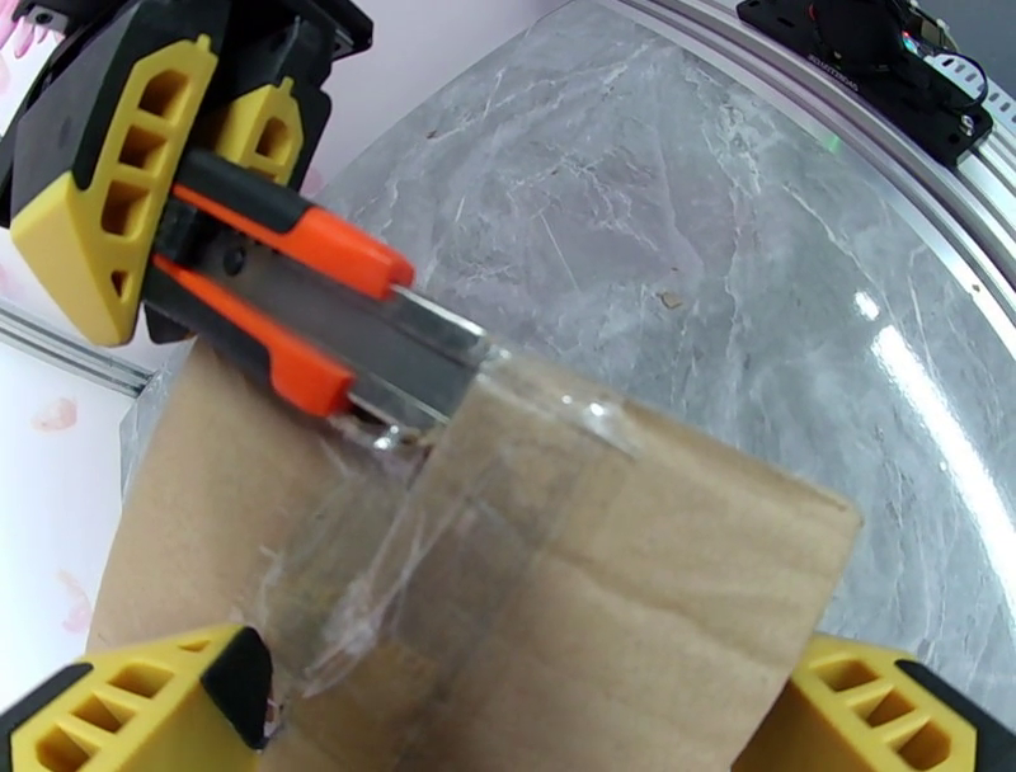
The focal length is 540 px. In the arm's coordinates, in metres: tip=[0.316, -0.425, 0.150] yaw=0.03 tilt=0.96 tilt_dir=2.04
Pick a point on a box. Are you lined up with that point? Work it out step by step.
Box: pixel (635, 572)
Going straight down, the gripper lands at: (508, 660)
Error right in the image: about 0.030 m
Error up in the image: about 0.015 m
Image right, in the arm's axes = (cos(yaw), sin(yaw)) = (cos(0.03), sin(0.03)) = (1.000, 0.030)
Image up, in the arm's axes = (-sin(yaw), cos(yaw)) = (-0.030, 1.000)
Move = error right * image right + error up * image up = 0.030 * (1.000, 0.030) + 0.015 * (-0.030, 1.000) = (0.030, 0.016) m
New position = tip + move = (0.316, -0.425) + (0.030, 0.016) = (0.346, -0.409) m
Distance to move = sqrt(0.030^2 + 0.016^2) = 0.034 m
Lined up (within 0.02 m)? 0.034 >= 0.02, so no
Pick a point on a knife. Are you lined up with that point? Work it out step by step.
Knife: pixel (299, 305)
Going straight down, the gripper lands at: (508, 660)
Error right in the image: about -0.018 m
Error up in the image: about 0.059 m
Image right, in the arm's axes = (cos(yaw), sin(yaw)) = (cos(0.03), sin(0.03)) = (1.000, 0.030)
Image up, in the arm's axes = (-sin(yaw), cos(yaw)) = (-0.030, 1.000)
Move = error right * image right + error up * image up = -0.018 * (1.000, 0.030) + 0.059 * (-0.030, 1.000) = (-0.020, 0.058) m
New position = tip + move = (0.316, -0.425) + (-0.020, 0.058) = (0.296, -0.367) m
Distance to move = sqrt((-0.020)^2 + 0.058^2) = 0.061 m
Lined up (within 0.02 m)? 0.061 >= 0.02, so no
